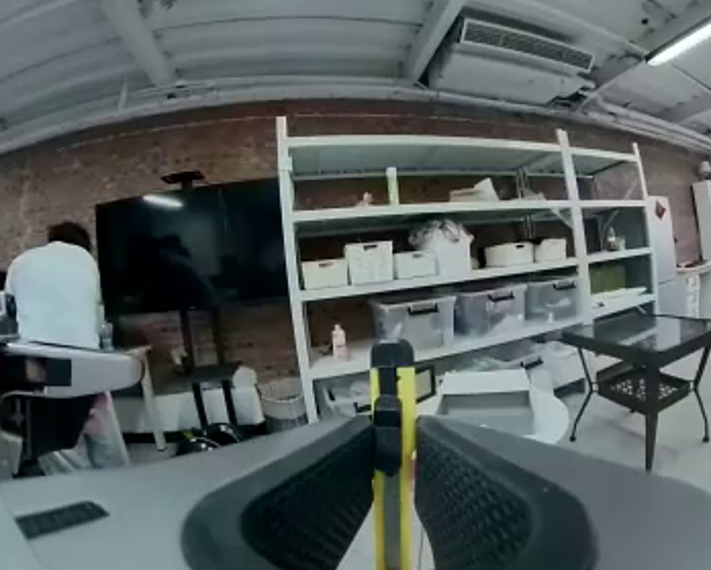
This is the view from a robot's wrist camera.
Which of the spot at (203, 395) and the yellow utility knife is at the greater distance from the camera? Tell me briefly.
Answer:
The spot at (203, 395) is further away.
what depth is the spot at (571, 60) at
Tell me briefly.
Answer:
I'd estimate 5.7 ft.
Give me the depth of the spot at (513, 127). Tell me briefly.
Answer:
Maybe 8.2 ft.
